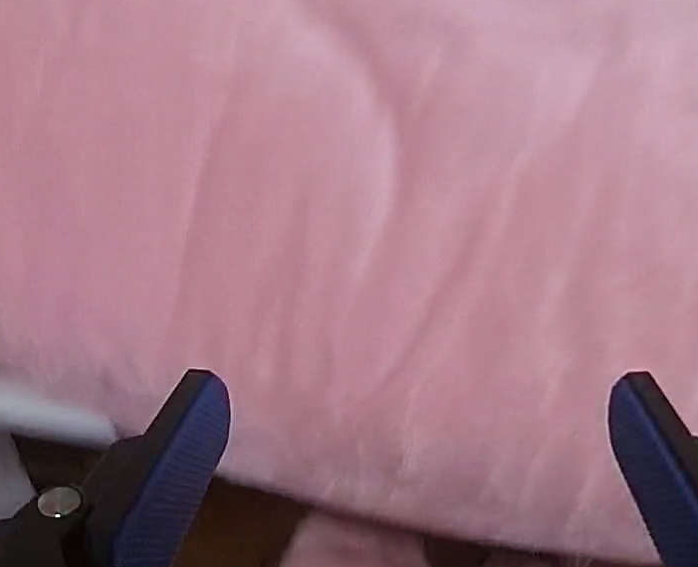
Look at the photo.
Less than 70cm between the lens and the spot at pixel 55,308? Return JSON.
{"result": true}
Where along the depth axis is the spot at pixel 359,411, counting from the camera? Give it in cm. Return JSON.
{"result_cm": 30}
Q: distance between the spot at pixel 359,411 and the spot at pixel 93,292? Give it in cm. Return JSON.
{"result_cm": 17}
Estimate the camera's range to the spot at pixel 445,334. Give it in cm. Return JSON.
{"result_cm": 30}
